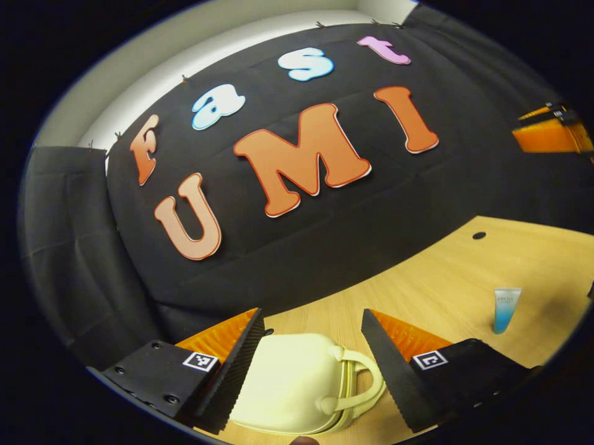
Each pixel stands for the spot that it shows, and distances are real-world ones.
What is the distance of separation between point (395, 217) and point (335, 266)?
0.939ft

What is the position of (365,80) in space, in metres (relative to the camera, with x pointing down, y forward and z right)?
(-0.586, 0.507, 0.231)

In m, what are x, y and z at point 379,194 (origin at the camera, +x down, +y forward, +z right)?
(-0.105, 0.593, 0.264)

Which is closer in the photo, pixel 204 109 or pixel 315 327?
pixel 315 327

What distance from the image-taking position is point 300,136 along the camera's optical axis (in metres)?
0.576

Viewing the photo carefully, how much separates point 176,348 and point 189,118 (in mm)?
890

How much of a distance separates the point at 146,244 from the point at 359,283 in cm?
95.8

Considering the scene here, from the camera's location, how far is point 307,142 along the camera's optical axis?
0.577 metres

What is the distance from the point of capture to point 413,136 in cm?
53.1

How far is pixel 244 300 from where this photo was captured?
29.06 inches

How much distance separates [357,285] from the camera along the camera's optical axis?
0.679 metres

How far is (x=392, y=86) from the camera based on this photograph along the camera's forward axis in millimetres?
492

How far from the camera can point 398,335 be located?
9.1 cm

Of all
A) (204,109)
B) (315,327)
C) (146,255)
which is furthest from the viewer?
(146,255)

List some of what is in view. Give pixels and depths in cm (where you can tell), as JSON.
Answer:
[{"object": "small cream suitcase", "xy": [287, 386]}, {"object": "wooden table", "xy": [461, 266], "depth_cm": 42.1}]

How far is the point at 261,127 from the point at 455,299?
810 mm

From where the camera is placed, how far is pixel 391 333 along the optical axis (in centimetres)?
9.7

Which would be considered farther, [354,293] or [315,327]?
[354,293]
